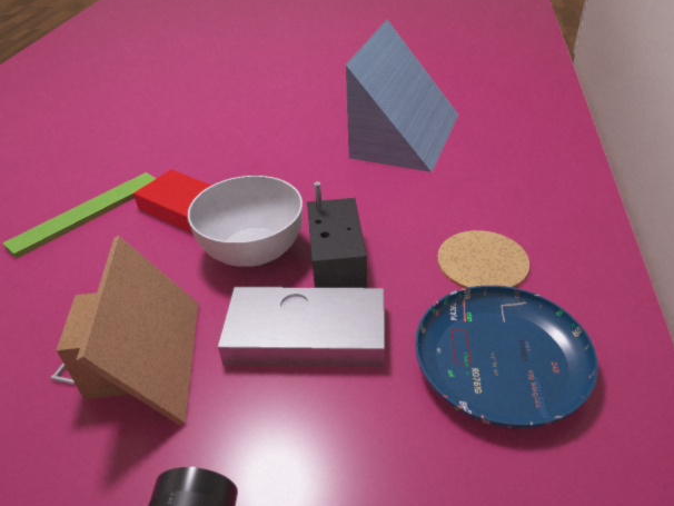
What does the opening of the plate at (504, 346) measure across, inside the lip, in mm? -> 136 millimetres
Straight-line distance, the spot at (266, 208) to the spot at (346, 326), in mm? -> 189 millimetres
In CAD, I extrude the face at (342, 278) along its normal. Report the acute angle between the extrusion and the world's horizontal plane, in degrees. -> 0 deg
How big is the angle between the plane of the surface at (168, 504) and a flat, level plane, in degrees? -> 14 deg
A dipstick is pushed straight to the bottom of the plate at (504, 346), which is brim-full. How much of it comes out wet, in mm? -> 16 millimetres
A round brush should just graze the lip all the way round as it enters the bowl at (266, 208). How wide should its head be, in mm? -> 104 millimetres
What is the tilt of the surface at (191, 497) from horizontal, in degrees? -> 14 deg
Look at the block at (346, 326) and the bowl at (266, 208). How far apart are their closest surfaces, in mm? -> 28 millimetres
